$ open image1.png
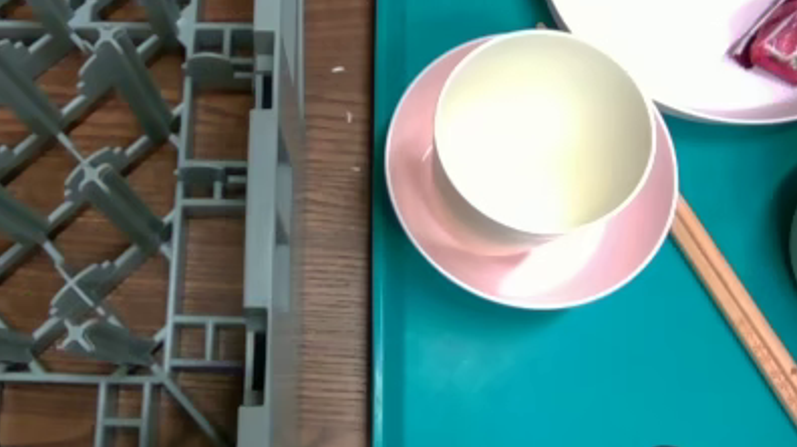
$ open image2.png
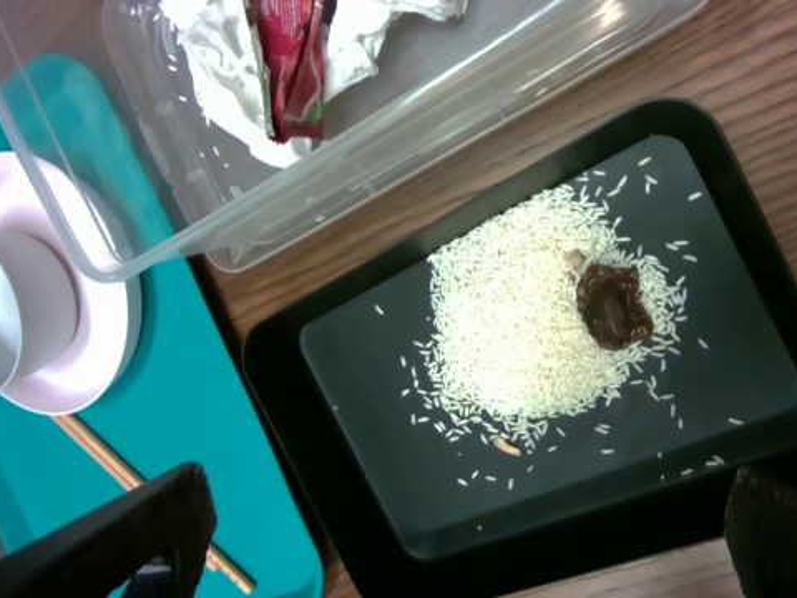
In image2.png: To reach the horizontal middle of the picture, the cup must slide right.
